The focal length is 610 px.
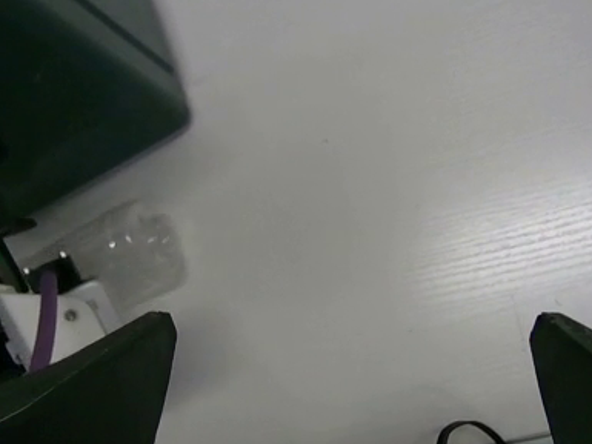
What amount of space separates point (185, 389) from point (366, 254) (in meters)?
0.17

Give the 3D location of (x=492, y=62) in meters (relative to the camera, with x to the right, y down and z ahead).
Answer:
(0.140, -0.114, 0.422)

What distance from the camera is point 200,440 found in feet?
1.49

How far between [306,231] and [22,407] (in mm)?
362

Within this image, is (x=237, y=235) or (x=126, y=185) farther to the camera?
(x=126, y=185)

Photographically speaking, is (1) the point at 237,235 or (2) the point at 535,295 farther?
(1) the point at 237,235

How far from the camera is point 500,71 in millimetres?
419

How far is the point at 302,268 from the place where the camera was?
0.45 meters

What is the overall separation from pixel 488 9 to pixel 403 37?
0.06 meters

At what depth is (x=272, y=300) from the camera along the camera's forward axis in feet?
1.48

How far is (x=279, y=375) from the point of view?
440 millimetres

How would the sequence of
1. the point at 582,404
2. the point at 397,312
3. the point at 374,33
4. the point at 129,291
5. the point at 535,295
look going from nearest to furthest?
1. the point at 582,404
2. the point at 535,295
3. the point at 397,312
4. the point at 374,33
5. the point at 129,291

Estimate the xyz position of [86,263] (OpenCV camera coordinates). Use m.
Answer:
(-0.165, 0.034, 0.501)

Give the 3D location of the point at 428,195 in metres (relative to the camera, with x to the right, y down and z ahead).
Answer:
(0.094, -0.018, 0.423)

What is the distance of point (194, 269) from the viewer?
47.5cm

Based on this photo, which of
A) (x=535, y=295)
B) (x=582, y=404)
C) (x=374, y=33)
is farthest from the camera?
(x=374, y=33)

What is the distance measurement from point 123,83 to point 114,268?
0.16 metres

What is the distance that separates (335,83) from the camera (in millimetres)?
459

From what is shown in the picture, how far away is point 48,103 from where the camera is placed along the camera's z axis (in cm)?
38.7

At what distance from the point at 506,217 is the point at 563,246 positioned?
0.139 feet

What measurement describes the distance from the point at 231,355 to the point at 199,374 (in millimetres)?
29

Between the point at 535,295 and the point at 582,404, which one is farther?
the point at 535,295

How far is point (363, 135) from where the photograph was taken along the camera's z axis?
0.45 meters
